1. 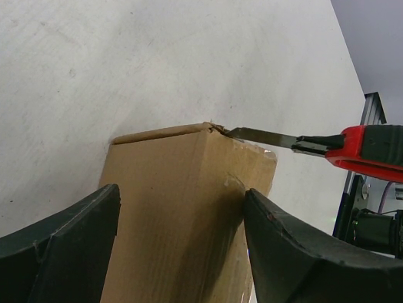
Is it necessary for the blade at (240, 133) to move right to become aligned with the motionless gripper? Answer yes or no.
No.

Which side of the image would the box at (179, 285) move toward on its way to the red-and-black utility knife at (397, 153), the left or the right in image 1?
right

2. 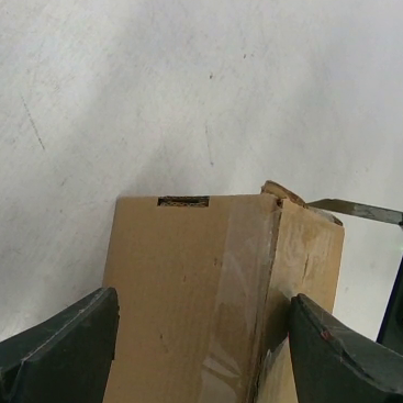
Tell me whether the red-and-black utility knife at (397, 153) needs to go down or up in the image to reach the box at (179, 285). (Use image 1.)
down

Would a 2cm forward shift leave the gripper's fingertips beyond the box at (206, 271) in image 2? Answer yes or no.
Yes.

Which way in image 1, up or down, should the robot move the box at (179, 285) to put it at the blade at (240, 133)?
up

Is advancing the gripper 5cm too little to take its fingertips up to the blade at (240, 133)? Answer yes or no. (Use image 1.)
No.

